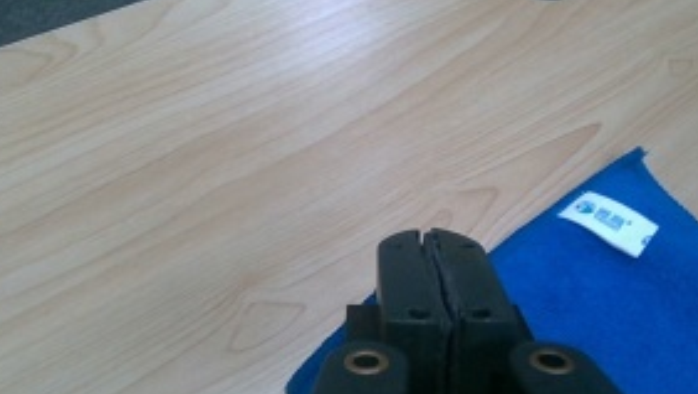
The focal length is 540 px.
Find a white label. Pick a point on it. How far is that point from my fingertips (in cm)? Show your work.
Where the fingertips would meet: at (415, 280), depth ≈ 11.4 cm
White label: at (624, 229), depth ≈ 22.4 cm
Ahead = object depth - fingertip depth = 22.4 - 11.4 = 11.0 cm
Right of the fingertips ≈ 9.7 cm
Down from the fingertips ≈ -1.4 cm
Distance = √(ahead² + right² + down²) = √(11.0² + 9.7² + (-1.4)²) = 14.7 cm
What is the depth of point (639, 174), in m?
0.24
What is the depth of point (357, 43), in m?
0.27
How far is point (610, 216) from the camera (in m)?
0.23
